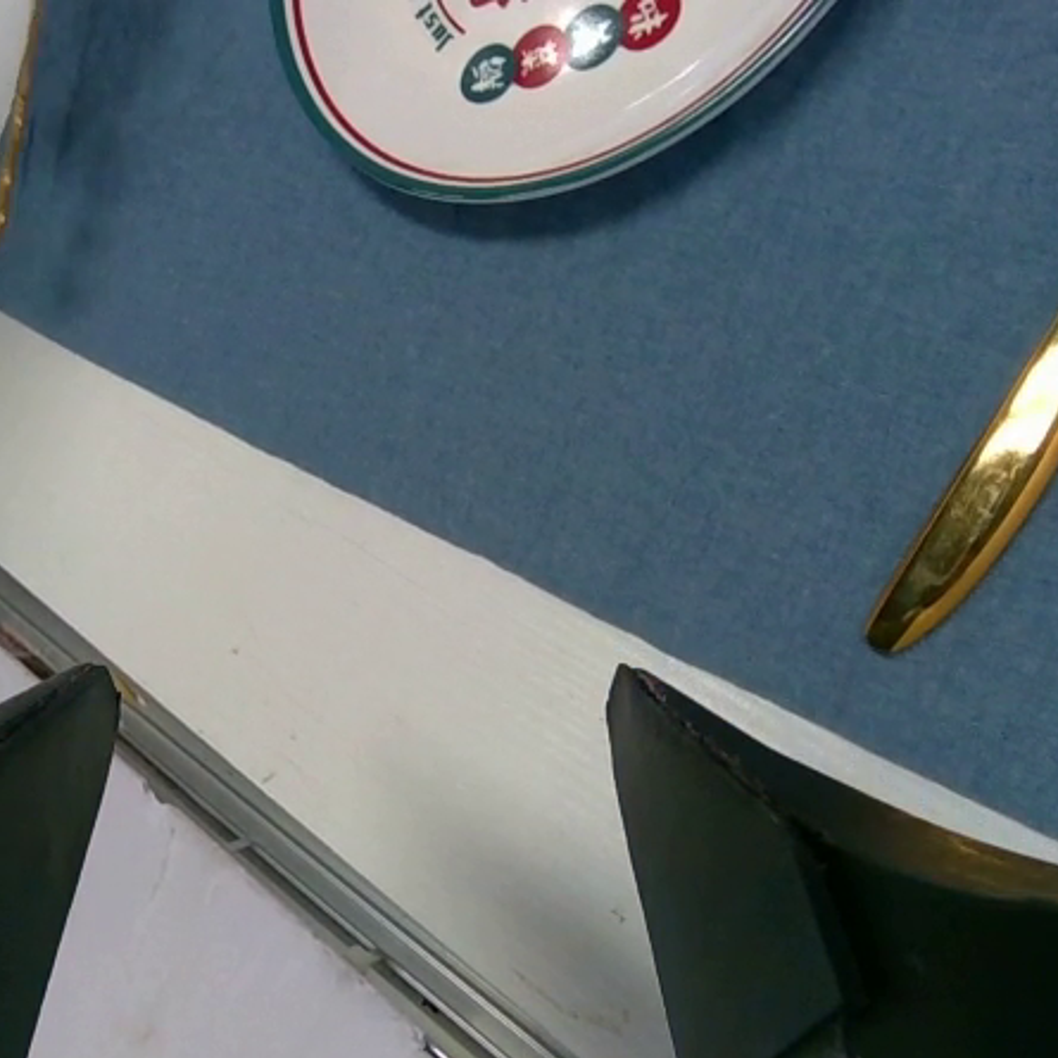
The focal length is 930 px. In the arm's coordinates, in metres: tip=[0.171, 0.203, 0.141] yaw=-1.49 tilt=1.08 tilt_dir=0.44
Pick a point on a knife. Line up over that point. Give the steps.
Knife: pixel (1018, 450)
Going straight down, the gripper lands at: (629, 680)
Gap right in the picture ≈ 0.093 m
Gap up in the picture ≈ 0.053 m
Picture right, in the arm's axes = (cos(yaw), sin(yaw)) = (cos(-1.49), sin(-1.49)) = (0.081, -0.997)
Picture up, in the arm's axes = (-sin(yaw), cos(yaw)) = (0.997, 0.081)
Move = gap right × picture right + gap up × picture up = 0.093 × (0.081, -0.997) + 0.053 × (0.997, 0.081) = (0.060, -0.088) m
Target = tip + move = (0.171, 0.203) + (0.060, -0.088) = (0.231, 0.115) m
Distance to move = √(0.060² + (-0.088)²) = 0.107 m
Lined up already (within 0.02 m)? 0.107 ≥ 0.02, so no
